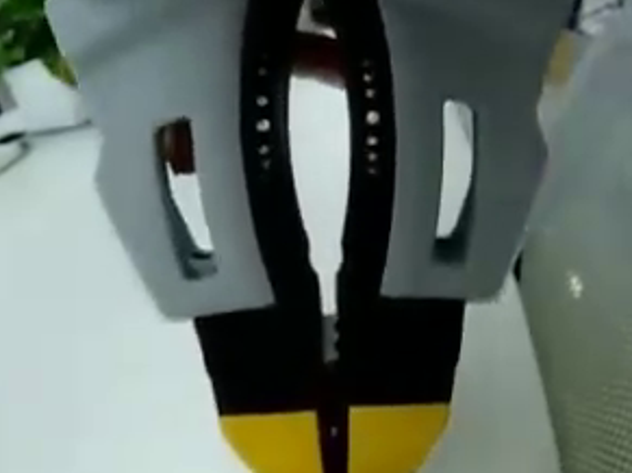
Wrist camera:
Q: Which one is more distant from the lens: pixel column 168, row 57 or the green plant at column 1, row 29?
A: My answer is the green plant at column 1, row 29.
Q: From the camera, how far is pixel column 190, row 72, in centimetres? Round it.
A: Its depth is about 7 centimetres.
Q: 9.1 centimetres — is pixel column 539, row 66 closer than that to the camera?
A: Yes.
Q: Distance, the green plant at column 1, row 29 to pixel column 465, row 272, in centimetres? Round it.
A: Approximately 71 centimetres.
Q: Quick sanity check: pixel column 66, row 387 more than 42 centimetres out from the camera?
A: No.
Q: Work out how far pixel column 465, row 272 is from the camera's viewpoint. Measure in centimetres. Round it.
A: 9 centimetres from the camera.
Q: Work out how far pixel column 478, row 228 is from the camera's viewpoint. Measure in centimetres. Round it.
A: 9 centimetres, roughly.
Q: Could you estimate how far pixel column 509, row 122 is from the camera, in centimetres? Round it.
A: Maybe 8 centimetres.
